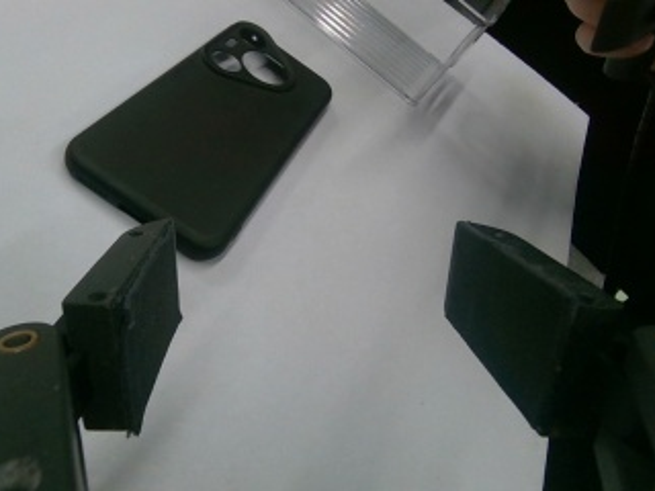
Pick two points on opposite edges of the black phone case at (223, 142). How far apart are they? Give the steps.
Physical span ~ 7.5 cm
Opposite edges: (146, 88), (274, 177)
Span in pixels = sqrt((274 - 146)**2 + (177 - 88)**2) = 156 px
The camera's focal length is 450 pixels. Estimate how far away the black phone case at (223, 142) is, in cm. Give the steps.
Distance from the camera = focal length * physical span / span in pixels = 450 * 7.5 / 156 = 21.6 cm
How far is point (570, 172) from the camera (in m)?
0.388
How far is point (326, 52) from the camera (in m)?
0.320
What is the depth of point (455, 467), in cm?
18.9
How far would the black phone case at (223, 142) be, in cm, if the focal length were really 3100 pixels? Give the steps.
Distance from the camera = focal length * physical span / span in pixels = 3100 * 7.5 / 156 = 149.0 cm
